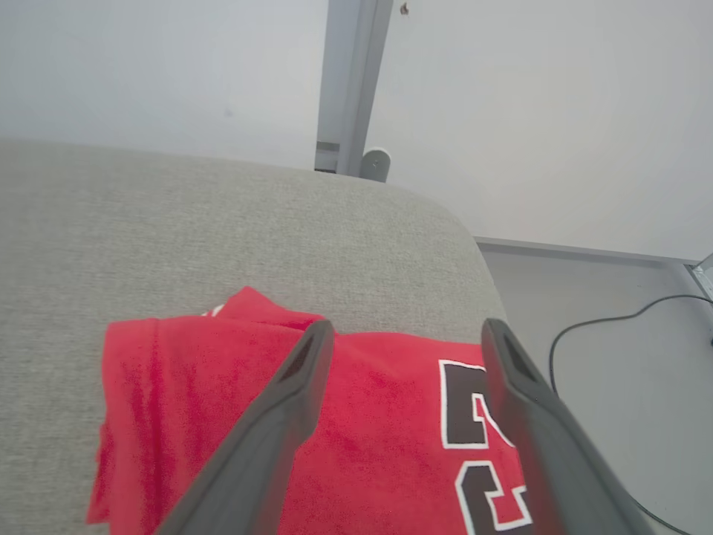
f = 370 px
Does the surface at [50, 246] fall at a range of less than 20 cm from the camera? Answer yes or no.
no

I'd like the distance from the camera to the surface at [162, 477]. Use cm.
14.8 cm

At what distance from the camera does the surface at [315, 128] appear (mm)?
502 mm

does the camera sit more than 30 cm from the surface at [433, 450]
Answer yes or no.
no

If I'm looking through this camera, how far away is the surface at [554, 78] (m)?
0.491 m

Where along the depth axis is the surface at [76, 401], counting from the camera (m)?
0.200 m

